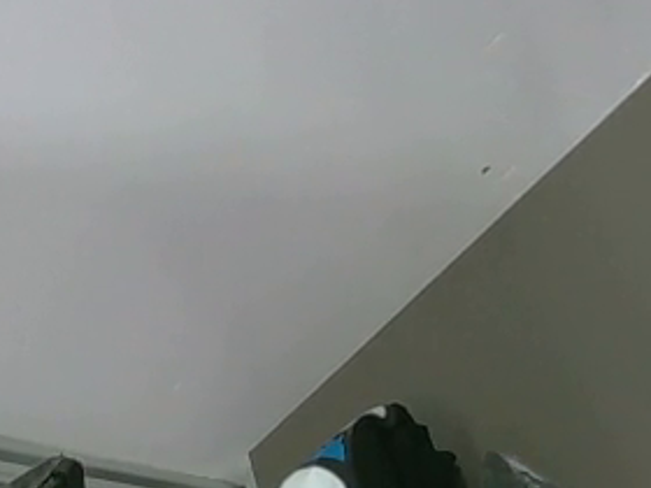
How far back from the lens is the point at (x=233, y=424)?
66.7 cm.

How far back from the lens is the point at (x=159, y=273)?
53.9 cm.

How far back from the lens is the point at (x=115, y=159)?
47.4 cm.

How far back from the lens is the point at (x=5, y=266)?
50.2 cm.

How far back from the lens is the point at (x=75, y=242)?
50.5 cm.

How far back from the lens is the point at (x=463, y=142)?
53.3 cm.

